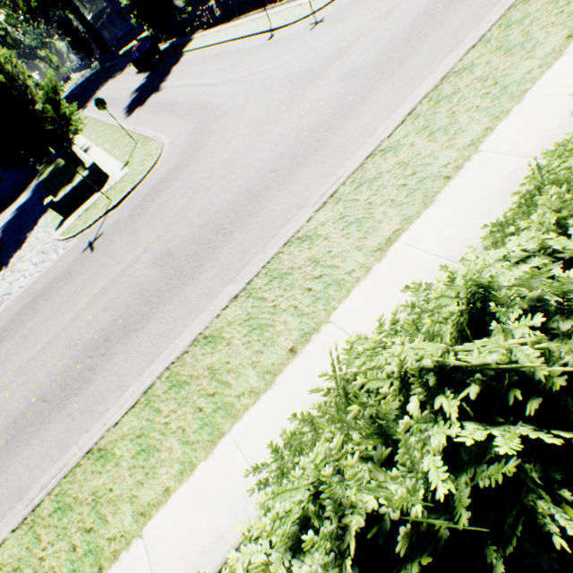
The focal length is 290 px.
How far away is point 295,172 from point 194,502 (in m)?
6.98

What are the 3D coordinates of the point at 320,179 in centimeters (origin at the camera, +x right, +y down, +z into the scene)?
(79, -252, 676)

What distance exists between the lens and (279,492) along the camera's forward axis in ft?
7.60

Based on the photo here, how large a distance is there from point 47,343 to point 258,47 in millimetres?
16873

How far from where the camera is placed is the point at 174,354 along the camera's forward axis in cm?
559

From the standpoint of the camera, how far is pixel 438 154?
17.7 ft

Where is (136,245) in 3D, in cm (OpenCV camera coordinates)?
(-470, -128, 898)

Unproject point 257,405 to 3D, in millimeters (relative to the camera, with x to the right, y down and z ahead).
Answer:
(-435, 1774, 4285)

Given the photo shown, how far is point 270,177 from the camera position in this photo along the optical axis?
7719mm

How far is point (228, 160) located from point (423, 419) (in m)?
9.21

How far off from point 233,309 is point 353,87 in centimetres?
752

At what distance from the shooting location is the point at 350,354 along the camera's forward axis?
120 inches

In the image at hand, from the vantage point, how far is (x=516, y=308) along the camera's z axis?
2611 mm

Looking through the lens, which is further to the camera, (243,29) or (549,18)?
(243,29)

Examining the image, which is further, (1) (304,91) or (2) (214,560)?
(1) (304,91)

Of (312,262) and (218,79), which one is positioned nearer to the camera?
(312,262)

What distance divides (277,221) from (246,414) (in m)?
4.15

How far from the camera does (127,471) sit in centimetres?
464

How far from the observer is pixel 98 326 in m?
7.47

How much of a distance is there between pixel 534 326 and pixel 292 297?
3.33 metres

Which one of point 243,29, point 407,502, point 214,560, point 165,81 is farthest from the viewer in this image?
point 165,81

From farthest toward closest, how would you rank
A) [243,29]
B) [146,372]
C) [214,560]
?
[243,29] > [146,372] > [214,560]

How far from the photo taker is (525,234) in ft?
11.1
